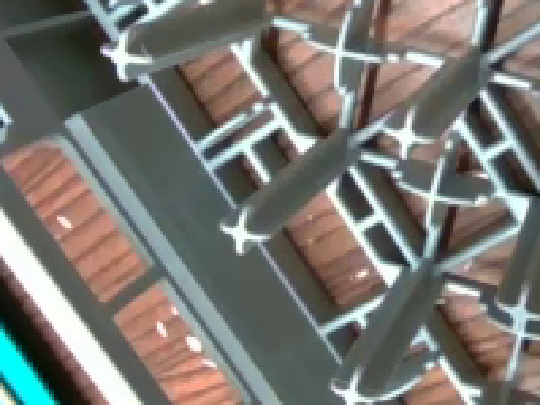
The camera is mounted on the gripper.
The scene depth at the spot at pixel [58, 207] is 37 cm.
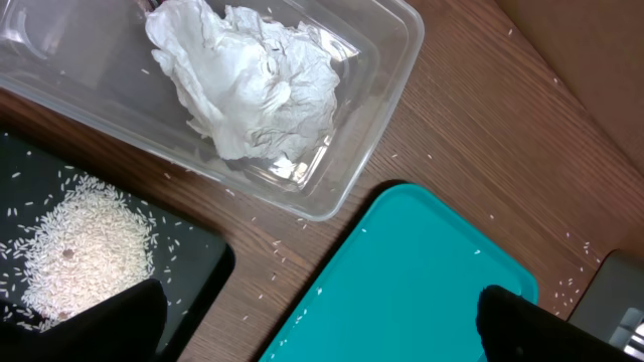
The scene depth at the spot at pixel [112, 100] is 30 cm.
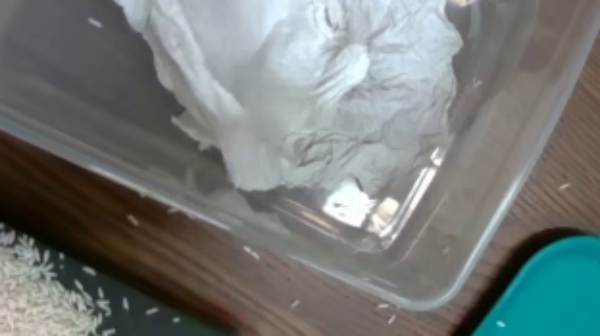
The scene depth at the spot at pixel [345, 248] is 35 cm.
